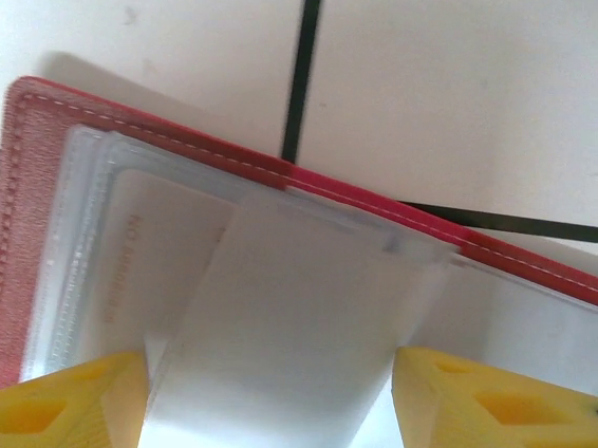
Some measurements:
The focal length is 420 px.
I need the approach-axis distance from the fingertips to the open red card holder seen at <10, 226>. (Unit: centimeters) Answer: 1.6 centimeters.
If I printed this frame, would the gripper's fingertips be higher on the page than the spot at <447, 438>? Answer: Yes.
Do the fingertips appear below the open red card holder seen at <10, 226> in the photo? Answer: Yes.
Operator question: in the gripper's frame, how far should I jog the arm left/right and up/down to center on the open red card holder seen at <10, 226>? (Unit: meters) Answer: Left 0.059 meters and up 0.029 meters.
